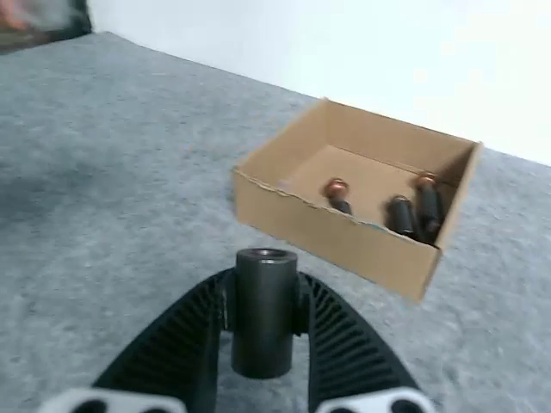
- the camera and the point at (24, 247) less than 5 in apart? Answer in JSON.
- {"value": false}
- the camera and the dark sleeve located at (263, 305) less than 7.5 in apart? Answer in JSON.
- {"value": true}
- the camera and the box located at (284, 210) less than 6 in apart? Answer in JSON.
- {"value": false}
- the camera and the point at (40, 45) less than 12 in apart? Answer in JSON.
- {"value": false}
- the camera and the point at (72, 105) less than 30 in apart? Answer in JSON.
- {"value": true}
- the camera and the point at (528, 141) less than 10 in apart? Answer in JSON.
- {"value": false}
